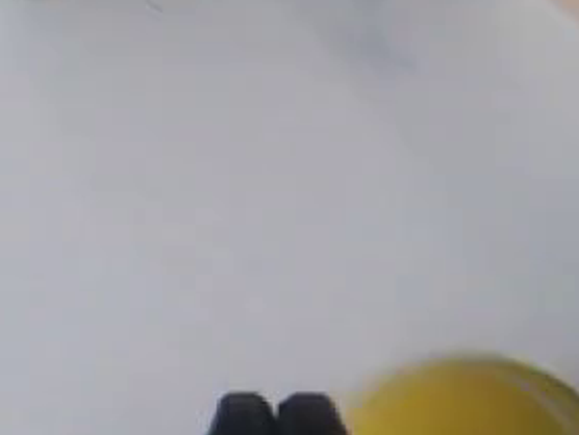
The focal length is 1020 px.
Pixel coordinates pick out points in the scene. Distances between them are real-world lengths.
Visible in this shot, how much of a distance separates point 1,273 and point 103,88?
0.073 meters

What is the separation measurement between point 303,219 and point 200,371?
0.051 meters

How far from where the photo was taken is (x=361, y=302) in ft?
0.829

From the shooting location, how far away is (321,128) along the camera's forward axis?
0.293 metres

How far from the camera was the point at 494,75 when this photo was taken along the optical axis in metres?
0.297

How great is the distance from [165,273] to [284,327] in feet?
0.122

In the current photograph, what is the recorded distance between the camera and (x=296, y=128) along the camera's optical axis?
0.295m

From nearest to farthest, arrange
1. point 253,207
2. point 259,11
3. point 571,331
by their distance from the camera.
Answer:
1. point 571,331
2. point 253,207
3. point 259,11

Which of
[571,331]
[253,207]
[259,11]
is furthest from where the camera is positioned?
[259,11]

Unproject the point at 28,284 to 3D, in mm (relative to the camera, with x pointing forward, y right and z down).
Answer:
(272, -70, 18)

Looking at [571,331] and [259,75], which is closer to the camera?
[571,331]

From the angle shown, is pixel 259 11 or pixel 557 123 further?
pixel 259 11

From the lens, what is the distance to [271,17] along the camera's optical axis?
329 millimetres

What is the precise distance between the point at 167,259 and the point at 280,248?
1.18 inches

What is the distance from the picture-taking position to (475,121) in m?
0.286

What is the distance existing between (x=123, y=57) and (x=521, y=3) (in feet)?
0.412

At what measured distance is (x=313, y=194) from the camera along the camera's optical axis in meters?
0.278

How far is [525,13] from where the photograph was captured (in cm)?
31.2

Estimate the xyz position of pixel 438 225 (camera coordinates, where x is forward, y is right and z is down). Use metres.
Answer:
(0.265, 0.038, 0.002)

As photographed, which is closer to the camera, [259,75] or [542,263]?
[542,263]

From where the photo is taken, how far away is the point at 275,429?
10.5 cm

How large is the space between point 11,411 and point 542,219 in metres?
0.139

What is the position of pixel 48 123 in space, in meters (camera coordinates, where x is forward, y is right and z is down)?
(0.312, -0.074, -0.029)
